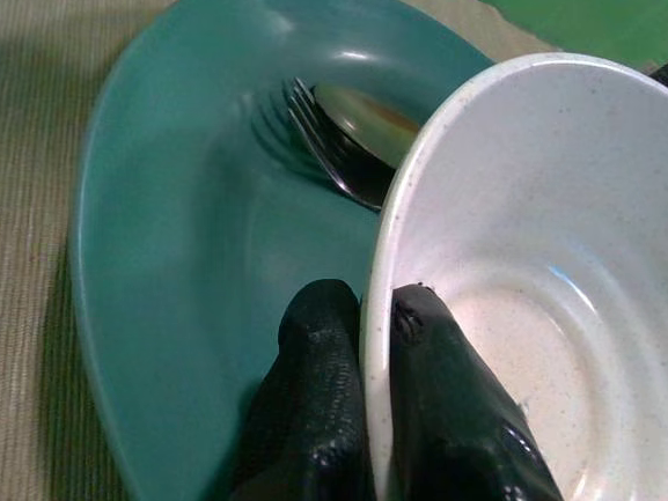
the fork at 330,145 depth - 161 mm
pixel 628,237 depth - 146 mm
pixel 72,404 depth - 99 mm
pixel 204,126 depth - 135 mm
pixel 585,440 depth - 137 mm
pixel 129,282 depth - 100 mm
pixel 608,2 observed depth - 358 mm
